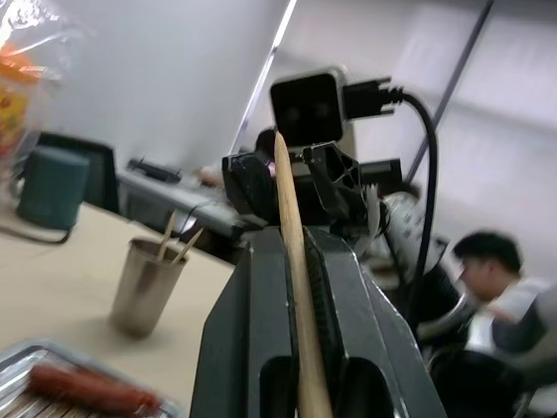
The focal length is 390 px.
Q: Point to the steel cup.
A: (143, 285)
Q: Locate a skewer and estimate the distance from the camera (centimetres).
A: (291, 233), 9.5 cm
